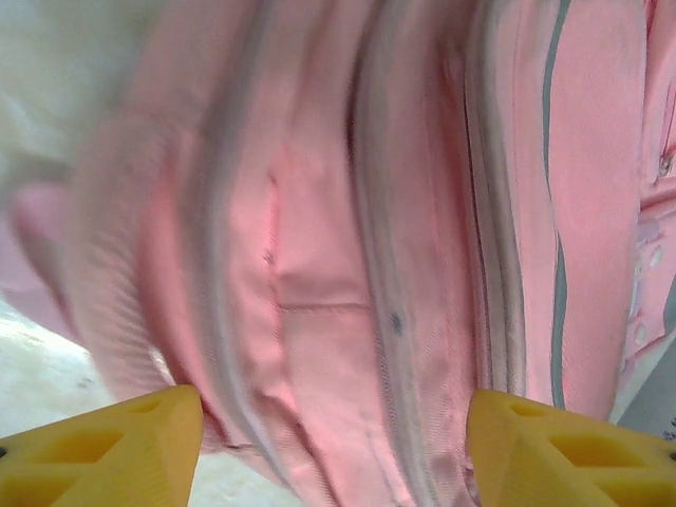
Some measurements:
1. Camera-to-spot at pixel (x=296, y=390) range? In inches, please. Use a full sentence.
From the lens, the spot at pixel (x=296, y=390) is about 7.9 in away.
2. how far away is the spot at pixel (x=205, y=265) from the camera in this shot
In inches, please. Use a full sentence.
Measured from the camera, the spot at pixel (x=205, y=265) is 6.7 in away.
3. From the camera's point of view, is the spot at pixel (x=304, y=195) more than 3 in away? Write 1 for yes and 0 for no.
1
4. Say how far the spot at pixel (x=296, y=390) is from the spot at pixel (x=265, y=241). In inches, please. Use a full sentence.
The estimated distance from the spot at pixel (x=265, y=241) to the spot at pixel (x=296, y=390) is 3.0 in.
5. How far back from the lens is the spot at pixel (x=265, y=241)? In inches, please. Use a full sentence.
From the lens, the spot at pixel (x=265, y=241) is about 7.0 in away.
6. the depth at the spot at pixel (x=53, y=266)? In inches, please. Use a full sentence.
The depth of the spot at pixel (x=53, y=266) is 6.7 in.
